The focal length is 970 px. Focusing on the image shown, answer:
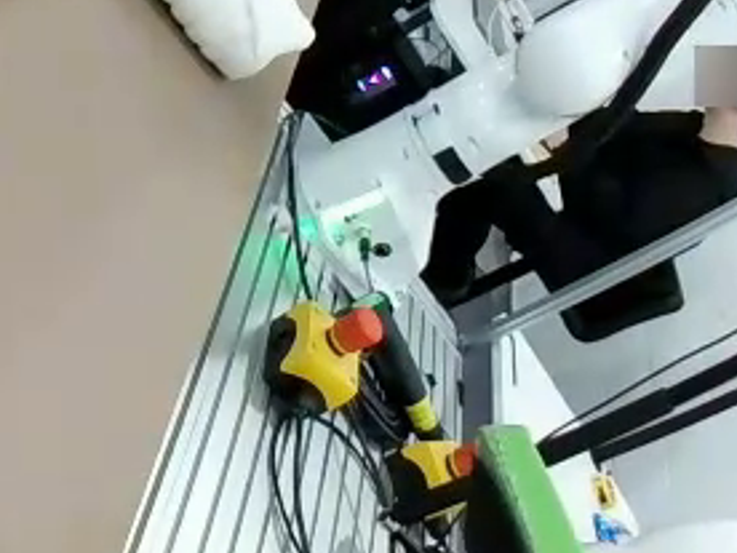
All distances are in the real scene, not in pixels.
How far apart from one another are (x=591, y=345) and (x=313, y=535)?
2.484 metres

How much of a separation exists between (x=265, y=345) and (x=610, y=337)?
241.4 centimetres

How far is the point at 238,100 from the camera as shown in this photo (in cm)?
73.8

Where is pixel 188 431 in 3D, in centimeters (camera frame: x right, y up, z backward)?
(-14.0, -12.4, -75.5)

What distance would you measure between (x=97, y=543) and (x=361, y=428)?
0.600 m

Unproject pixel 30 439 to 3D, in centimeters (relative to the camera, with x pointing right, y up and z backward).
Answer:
(-14.6, -7.4, -40.4)

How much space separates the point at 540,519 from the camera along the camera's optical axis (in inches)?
4.95

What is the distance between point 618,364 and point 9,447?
113.57 inches

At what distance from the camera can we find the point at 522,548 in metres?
0.124

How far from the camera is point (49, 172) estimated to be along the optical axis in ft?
1.619

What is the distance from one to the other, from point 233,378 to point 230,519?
0.138m

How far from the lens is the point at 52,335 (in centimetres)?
44.5

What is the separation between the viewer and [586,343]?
3.048 metres

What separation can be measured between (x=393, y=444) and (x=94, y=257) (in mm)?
595

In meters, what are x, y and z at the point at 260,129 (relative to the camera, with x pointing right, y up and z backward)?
(-0.084, 0.115, -0.755)

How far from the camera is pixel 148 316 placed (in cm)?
51.7

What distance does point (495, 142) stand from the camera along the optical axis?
41.78 inches

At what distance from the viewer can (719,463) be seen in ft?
8.471
